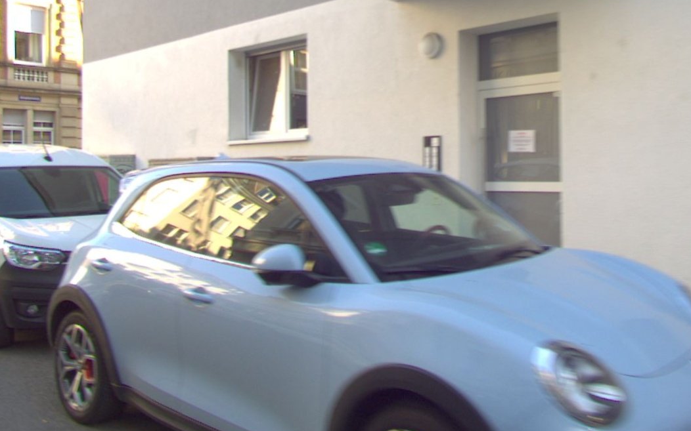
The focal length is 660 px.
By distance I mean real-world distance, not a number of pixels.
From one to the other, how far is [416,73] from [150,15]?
608 cm

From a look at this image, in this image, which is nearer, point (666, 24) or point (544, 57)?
point (666, 24)

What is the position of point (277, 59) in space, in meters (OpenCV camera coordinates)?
(-0.94, -2.16, 9.37)

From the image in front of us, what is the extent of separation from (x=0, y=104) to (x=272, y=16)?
65.1ft

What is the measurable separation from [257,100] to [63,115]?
1912 cm

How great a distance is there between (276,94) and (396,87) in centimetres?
268

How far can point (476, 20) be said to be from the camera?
631 cm

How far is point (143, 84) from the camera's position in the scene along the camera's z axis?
11.5 m

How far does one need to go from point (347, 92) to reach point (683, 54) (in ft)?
13.0

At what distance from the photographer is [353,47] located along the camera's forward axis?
7.69 metres

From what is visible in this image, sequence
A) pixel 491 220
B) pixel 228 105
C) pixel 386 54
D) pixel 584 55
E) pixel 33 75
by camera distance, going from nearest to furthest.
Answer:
pixel 491 220 → pixel 584 55 → pixel 386 54 → pixel 228 105 → pixel 33 75

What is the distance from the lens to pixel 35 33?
2574 centimetres

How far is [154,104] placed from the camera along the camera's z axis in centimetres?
1123

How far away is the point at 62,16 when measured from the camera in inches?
1029

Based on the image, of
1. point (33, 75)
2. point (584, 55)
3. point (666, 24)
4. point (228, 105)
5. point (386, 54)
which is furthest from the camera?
point (33, 75)

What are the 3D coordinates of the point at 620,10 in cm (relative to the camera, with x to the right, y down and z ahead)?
(235, -170, 525)

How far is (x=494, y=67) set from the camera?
665 cm

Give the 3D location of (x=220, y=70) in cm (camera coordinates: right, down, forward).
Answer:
(-179, -206, 973)

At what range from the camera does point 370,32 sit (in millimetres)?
7476

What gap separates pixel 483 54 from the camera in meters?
6.72

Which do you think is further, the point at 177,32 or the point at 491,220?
the point at 177,32

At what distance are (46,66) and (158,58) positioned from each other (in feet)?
56.3
